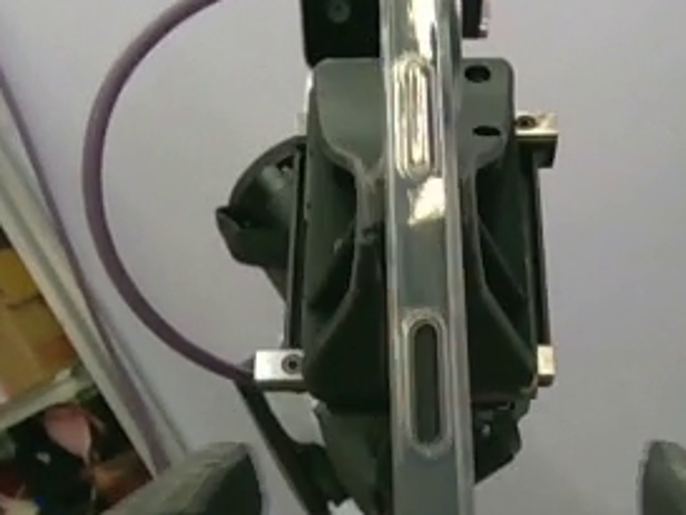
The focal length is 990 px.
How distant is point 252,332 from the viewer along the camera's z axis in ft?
2.716

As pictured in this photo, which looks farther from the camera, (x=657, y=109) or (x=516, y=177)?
(x=657, y=109)

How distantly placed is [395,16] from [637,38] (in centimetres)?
62.6

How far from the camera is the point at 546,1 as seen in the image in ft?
2.438

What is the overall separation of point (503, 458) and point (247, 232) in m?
0.146

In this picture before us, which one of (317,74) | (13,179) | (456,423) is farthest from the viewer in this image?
(13,179)

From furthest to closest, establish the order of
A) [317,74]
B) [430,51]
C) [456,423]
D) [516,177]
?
[317,74] → [516,177] → [430,51] → [456,423]

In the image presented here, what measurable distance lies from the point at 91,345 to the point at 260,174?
465 millimetres

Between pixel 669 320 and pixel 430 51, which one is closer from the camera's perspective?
pixel 430 51

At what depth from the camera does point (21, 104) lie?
0.838m

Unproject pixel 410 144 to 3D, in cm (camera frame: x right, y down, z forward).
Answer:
(1.0, -1.7, 14.8)

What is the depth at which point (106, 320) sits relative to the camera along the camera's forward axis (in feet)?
2.696

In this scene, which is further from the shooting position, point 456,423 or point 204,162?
point 204,162

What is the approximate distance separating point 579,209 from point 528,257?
1.702ft

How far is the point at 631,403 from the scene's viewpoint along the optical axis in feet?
2.550

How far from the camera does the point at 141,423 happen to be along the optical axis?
0.811 metres

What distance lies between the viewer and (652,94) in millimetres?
738

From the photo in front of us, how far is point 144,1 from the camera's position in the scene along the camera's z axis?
0.804 metres

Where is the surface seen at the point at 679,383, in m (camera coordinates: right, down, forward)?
(0.272, 0.101, 0.766)

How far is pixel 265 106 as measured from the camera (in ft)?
2.604

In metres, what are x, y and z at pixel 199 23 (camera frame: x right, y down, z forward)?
(-0.107, -0.178, 0.794)

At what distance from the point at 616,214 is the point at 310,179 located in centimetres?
53.0

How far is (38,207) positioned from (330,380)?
600 mm
